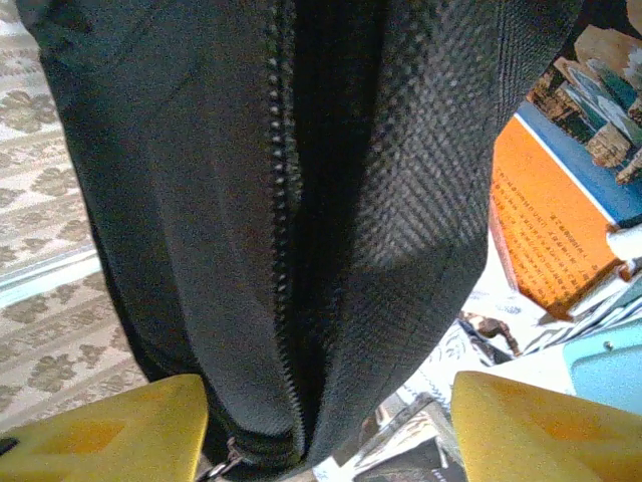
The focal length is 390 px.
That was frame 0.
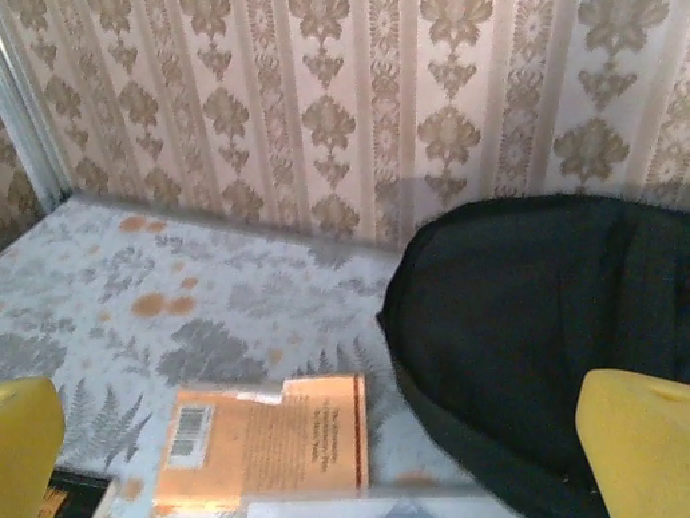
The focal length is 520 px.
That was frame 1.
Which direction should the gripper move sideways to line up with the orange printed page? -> left
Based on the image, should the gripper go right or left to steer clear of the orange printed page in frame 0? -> left
